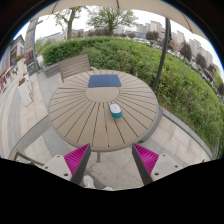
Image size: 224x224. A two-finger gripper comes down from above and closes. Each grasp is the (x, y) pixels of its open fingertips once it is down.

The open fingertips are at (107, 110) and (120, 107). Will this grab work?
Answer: Yes

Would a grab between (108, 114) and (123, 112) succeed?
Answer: Yes

